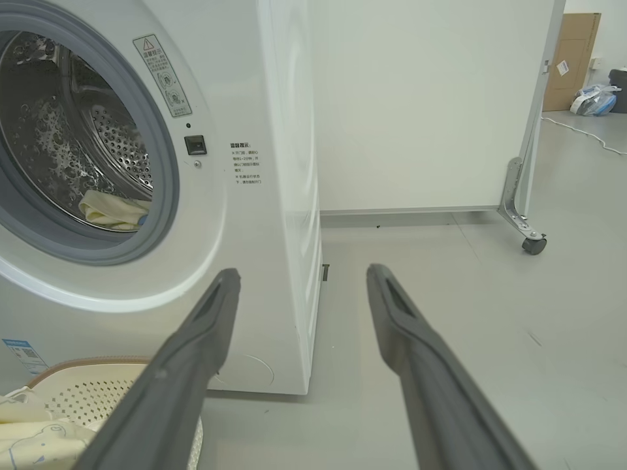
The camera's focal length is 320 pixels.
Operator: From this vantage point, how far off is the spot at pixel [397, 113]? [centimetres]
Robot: 91.9 cm from the camera.
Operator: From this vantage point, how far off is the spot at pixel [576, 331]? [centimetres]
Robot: 69.6 cm from the camera.
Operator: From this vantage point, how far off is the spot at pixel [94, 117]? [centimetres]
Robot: 66.6 cm from the camera.
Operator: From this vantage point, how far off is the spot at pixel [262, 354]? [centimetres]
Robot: 52.1 cm from the camera.
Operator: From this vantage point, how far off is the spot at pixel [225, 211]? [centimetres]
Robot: 38.8 cm from the camera.
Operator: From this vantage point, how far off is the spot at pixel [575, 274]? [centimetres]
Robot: 85.5 cm from the camera.
